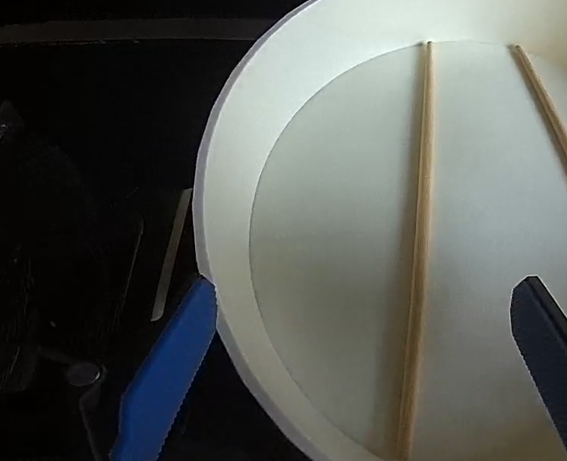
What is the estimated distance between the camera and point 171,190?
274 mm

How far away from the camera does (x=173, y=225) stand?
0.263 metres

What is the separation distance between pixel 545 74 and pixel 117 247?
0.285 m

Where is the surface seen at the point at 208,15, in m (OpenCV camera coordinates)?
(-0.061, -0.157, 0.319)

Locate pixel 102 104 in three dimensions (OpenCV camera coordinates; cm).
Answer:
(-13.4, -8.5, 31.2)

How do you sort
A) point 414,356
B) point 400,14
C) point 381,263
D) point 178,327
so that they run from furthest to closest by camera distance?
1. point 400,14
2. point 381,263
3. point 414,356
4. point 178,327

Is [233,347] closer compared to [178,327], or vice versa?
[178,327]

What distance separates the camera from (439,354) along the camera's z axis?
0.631ft

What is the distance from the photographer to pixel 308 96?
0.257m

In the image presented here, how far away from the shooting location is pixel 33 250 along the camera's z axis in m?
0.193

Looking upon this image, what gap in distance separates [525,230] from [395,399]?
10.6cm

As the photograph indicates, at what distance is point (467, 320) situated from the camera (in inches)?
7.74

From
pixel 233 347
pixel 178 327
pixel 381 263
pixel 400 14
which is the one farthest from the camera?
pixel 400 14

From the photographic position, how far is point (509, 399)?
0.585ft

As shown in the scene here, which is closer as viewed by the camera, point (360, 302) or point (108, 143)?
point (360, 302)

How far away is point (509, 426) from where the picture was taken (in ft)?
0.569

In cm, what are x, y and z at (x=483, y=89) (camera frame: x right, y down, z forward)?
(11.9, -8.3, 25.2)

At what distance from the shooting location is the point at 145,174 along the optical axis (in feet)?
0.919

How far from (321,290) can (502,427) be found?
0.337 feet

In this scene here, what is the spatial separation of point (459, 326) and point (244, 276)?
0.098 m

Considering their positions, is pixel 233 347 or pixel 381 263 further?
pixel 381 263

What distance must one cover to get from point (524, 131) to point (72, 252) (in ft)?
0.817

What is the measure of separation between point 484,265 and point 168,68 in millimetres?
253
